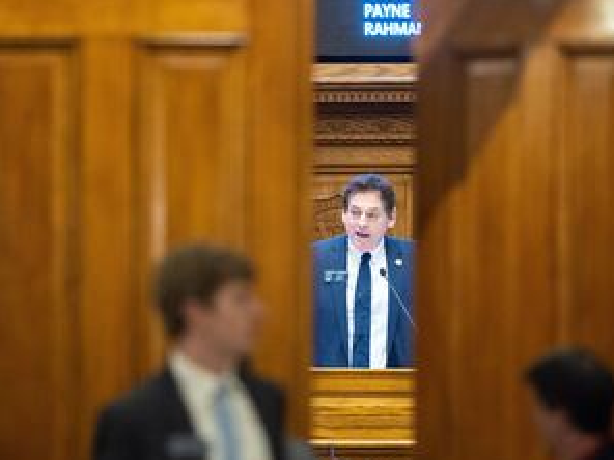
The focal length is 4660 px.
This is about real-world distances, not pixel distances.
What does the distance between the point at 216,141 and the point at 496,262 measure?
0.71m

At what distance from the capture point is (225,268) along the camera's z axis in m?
8.96

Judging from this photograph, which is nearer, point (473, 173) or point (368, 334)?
point (473, 173)

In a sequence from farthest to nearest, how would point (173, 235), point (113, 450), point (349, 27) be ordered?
point (349, 27) > point (173, 235) > point (113, 450)

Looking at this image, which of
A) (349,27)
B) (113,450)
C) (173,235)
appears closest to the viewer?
(113,450)

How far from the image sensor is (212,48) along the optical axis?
10720 mm

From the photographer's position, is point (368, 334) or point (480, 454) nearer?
point (480, 454)

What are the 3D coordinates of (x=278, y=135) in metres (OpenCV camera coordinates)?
(-0.06, -0.22, 10.70)

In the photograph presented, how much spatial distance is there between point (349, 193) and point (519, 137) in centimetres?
695

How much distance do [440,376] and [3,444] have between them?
3.37 feet

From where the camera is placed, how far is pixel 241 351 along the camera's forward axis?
29.6 feet

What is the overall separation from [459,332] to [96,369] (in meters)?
0.85

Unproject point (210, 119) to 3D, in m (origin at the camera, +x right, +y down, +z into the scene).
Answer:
(-0.22, -0.25, 10.70)

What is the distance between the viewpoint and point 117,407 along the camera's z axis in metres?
9.01

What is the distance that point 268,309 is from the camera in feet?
35.0

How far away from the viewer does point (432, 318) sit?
35.6ft

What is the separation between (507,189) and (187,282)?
1.94 m

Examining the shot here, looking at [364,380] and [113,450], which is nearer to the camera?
[113,450]

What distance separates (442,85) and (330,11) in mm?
9436

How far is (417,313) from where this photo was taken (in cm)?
1094

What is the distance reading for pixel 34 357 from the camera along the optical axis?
10.7 metres

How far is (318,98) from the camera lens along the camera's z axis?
20.3m

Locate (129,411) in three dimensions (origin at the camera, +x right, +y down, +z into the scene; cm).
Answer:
(-34, 35, 896)
